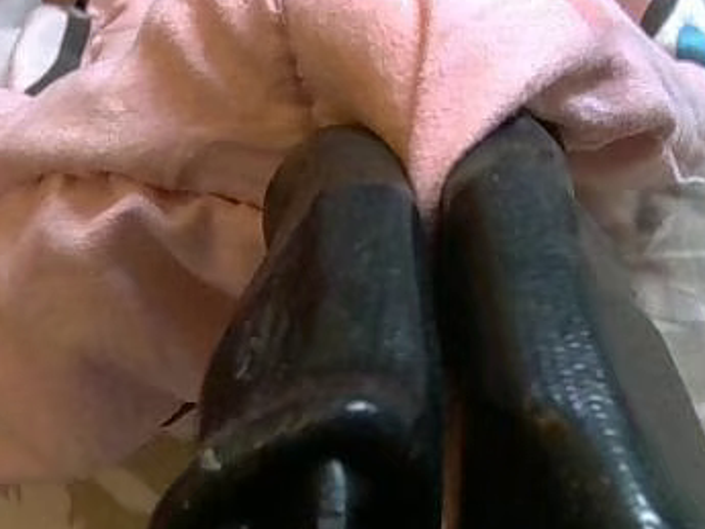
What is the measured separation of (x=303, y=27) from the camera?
9.5 centimetres

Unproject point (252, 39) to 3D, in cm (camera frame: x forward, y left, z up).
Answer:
(10.1, 1.2, 2.8)

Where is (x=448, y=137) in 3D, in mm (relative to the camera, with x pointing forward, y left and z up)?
(75, -9, 12)

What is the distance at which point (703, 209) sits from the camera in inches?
12.91

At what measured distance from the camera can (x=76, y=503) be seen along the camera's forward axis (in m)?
0.343

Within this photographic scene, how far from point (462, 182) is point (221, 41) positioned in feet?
0.157

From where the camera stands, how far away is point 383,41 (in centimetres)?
8.8

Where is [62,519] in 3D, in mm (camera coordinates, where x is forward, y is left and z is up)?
(344, 120, -105)

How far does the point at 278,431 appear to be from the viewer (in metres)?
0.073

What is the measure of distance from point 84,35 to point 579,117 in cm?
32.5

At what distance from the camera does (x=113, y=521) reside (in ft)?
1.107

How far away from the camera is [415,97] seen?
8.1cm

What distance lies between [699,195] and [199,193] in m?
0.270

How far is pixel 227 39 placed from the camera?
0.103 metres

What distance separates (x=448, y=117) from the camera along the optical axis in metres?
0.077
